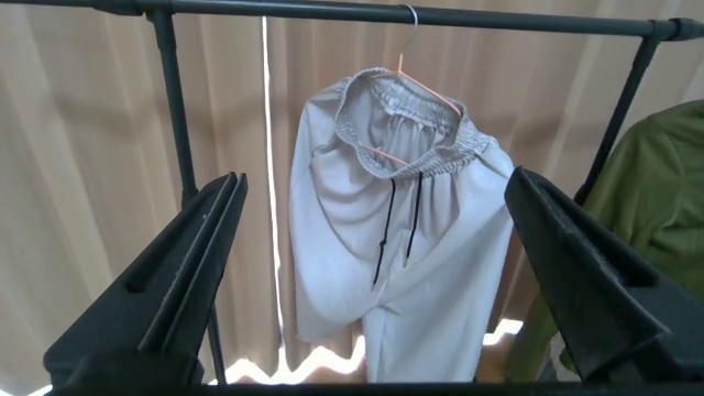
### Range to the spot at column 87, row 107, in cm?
62.1cm.

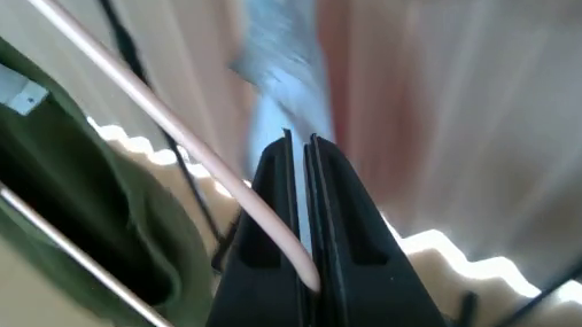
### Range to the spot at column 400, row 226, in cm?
114.2cm.

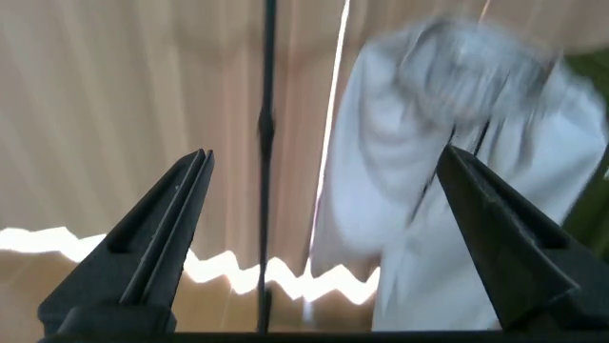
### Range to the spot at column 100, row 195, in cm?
105.7cm.

